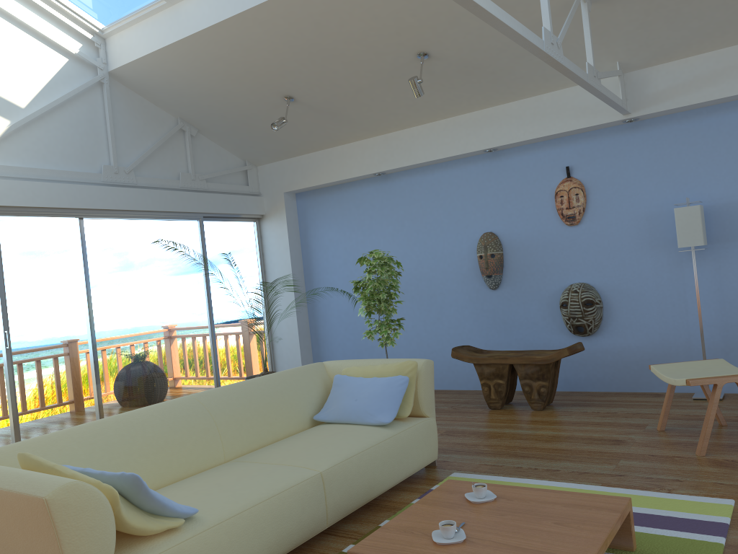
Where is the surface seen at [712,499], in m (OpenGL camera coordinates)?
(1.56, -1.01, -2.90)

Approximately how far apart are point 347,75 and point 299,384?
2.83 m

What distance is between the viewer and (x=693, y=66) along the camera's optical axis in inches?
186

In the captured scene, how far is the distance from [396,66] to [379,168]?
4.21ft

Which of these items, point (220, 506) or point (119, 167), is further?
point (119, 167)

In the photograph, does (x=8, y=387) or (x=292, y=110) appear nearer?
(x=8, y=387)

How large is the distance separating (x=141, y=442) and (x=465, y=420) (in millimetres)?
2733

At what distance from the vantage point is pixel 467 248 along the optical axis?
6056 mm

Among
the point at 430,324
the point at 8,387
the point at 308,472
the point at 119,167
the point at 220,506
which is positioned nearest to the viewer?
the point at 220,506

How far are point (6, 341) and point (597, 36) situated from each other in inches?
194

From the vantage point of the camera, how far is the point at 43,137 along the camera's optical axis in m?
5.23

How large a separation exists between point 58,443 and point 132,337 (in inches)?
125

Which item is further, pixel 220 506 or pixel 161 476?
pixel 161 476

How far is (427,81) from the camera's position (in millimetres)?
5366

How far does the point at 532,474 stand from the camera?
139 inches

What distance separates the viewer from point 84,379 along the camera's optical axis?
531 cm

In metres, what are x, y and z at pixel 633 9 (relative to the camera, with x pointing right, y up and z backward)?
(1.80, 1.82, -4.35)

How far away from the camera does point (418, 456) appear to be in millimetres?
3538

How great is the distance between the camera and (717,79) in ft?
15.3

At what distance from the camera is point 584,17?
4.22 meters

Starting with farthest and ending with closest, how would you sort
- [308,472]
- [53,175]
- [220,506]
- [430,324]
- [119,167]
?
[430,324] → [119,167] → [53,175] → [308,472] → [220,506]

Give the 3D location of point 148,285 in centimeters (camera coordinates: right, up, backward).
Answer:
(-204, -8, -591)

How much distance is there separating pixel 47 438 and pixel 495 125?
171 inches
